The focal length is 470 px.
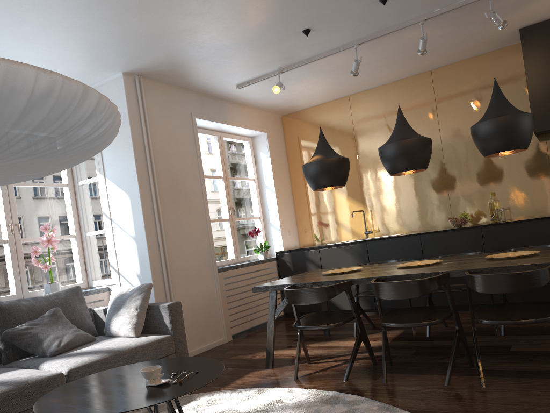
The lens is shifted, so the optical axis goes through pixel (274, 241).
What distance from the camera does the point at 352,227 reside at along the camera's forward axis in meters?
6.39

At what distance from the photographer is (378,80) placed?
5805 millimetres

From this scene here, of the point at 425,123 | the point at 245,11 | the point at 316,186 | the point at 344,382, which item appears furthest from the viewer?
the point at 425,123

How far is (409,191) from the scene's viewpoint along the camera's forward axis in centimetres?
594

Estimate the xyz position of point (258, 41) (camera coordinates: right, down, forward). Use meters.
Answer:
(-0.14, -1.77, 4.18)

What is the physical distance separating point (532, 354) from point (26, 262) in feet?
171

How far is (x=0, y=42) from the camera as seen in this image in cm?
356

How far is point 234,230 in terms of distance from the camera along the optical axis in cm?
599

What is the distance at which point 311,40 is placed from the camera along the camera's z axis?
4.32 metres

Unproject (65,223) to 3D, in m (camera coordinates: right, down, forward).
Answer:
(-21.98, -1.92, 49.90)

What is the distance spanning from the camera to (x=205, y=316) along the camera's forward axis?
5000 mm

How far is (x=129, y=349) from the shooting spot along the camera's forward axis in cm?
346

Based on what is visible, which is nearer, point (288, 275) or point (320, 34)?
point (320, 34)

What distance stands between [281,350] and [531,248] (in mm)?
2390

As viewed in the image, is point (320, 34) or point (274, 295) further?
point (320, 34)

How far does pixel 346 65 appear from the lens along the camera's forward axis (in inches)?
202

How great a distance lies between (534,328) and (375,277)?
5.42ft

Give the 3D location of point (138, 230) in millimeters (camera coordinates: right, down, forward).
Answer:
(-1287, -112, 4490)

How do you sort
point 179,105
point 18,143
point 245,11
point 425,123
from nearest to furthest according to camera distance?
point 18,143, point 245,11, point 179,105, point 425,123

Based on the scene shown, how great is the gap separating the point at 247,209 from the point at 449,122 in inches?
1893

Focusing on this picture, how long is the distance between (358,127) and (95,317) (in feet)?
13.1

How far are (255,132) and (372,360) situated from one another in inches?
148
